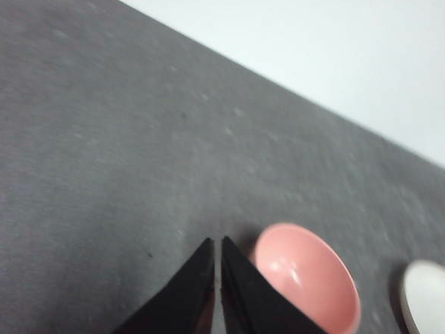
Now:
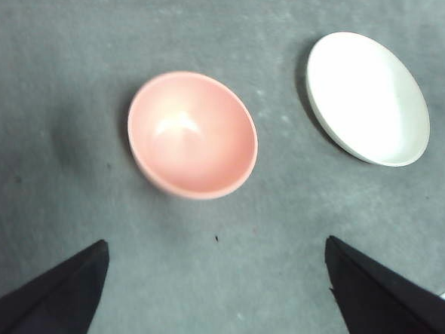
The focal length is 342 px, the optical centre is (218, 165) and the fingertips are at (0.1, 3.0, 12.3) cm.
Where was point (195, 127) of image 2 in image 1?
[299, 281]
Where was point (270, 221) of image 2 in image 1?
out of view
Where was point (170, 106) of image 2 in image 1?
[287, 253]
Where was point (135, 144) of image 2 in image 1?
[260, 265]
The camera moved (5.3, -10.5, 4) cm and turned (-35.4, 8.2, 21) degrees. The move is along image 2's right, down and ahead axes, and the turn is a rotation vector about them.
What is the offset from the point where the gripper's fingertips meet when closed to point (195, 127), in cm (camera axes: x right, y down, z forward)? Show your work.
In image 1: (299, 281)
Lens distortion: small
Without the rotation = (299, 281) rotated by (35.4, -8.2, -21) degrees = (245, 39)
Parallax in y = 39 − 127 = -88 px
Pixels from centre = 39 − 165 = -126 px
Depth = (focal length × move down − pixels from centre × move ahead) ÷ parallax = (342 × (-10.5) − (-126) × 4) ÷ (-88) = (-3591 − (-504)) ÷ (-88) = -3087 ÷ (-88) = 35.1 cm
Right of the camera = (x − centre x) × depth ÷ focal length = (195 − 218) × 35.1 ÷ 342 = -2.4 cm
Down from the camera = (y − centre y) × depth ÷ focal length = (127 − 165) × 35.1 ÷ 342 = -3.9 cm
Offset = (right, down, depth) − fingertips = (-2.4, -3.9, 35.1) − (0.1, 3.0, 12.3) = (-2.5, -6.9, 22.8) cm
Between the fingers? no
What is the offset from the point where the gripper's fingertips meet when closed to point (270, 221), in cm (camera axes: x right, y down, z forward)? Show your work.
In image 1: out of view, so can't triangulate
Depth by eye ≈ 36.9 cm
Right of the camera = (x − centre x) × depth ÷ focal length = (270 − 218) × 36.9 ÷ 342 = 5.6 cm
Down from the camera = (y − centre y) × depth ÷ focal length = (221 − 165) × 36.9 ÷ 342 = 6.0 cm
Offset = (right, down, depth) − fingertips = (5.6, 6.0, 36.9) − (0.1, 3.0, 12.3) = (5.5, 3.0, 24.6) cm
Between the fingers? no
